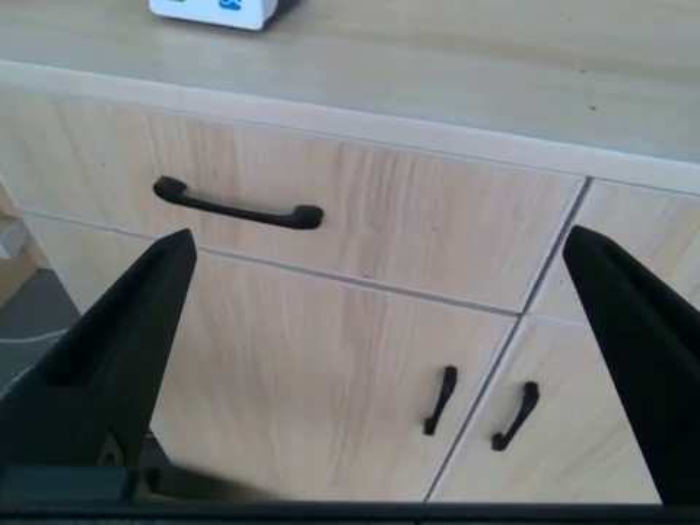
Q1. Which is at a greater distance from the camera, the point at (455, 143) or the drawer handle at pixel (235, 209)? Answer in a sentence.
A1. The drawer handle at pixel (235, 209) is the farther one.

Q2. From this vantage point, how far off is the point at (308, 309), in cm? Answer in a sentence.
A2. It's roughly 44.3 cm from the lens.

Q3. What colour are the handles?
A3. Black

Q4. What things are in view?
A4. A wooden cabinet with a drawer, doors and three handles, a partly visible white object on top, and the gripper's two fingers.

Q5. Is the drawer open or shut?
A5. Shut

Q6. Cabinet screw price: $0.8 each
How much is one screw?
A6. One screw costs $0.8.

